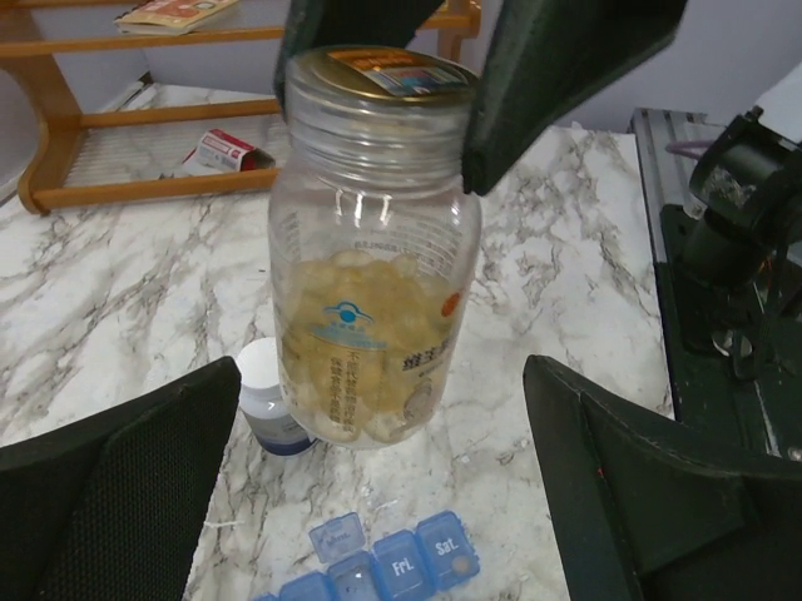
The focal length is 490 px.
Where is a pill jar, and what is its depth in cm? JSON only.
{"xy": [374, 226], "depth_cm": 9.5}
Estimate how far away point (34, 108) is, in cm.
54.4
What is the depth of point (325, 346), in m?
0.11
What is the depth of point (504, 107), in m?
0.09
